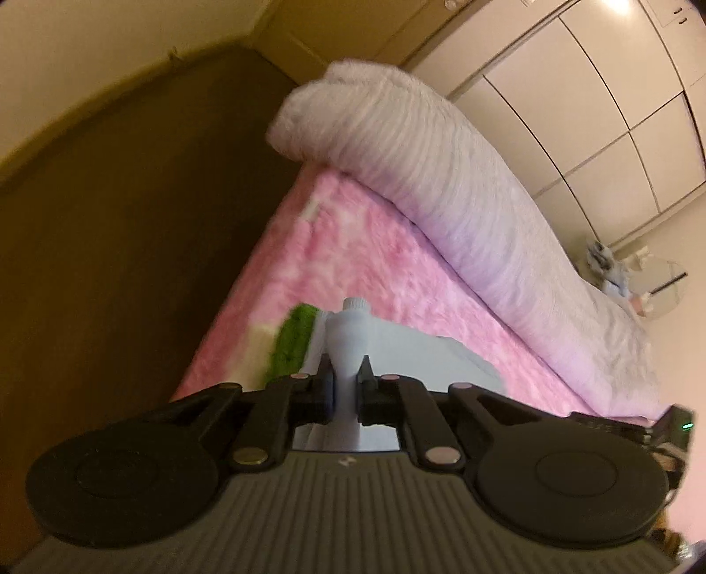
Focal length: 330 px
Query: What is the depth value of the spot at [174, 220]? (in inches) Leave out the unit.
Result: 32.1
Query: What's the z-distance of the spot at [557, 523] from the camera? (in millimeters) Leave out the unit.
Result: 36
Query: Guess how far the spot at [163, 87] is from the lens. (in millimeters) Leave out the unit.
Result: 919
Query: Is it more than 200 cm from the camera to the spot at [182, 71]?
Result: No
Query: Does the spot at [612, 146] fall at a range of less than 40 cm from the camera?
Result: No
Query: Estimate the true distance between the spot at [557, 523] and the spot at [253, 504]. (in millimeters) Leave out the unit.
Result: 53
